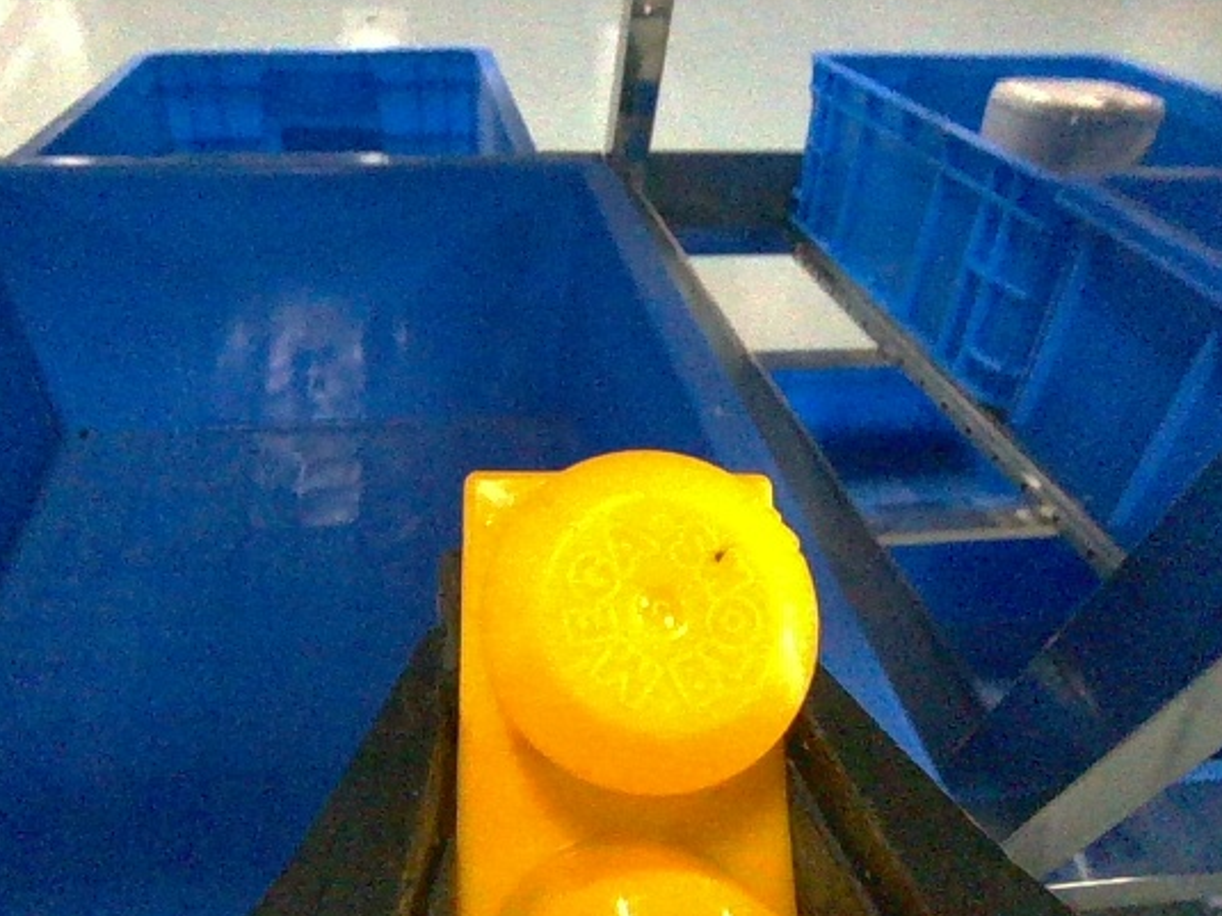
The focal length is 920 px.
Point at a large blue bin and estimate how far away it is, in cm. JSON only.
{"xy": [204, 101], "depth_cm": 89.4}
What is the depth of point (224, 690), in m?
0.43
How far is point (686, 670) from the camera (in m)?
0.07
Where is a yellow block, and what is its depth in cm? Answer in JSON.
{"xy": [640, 627], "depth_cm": 6.9}
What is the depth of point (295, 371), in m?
0.56
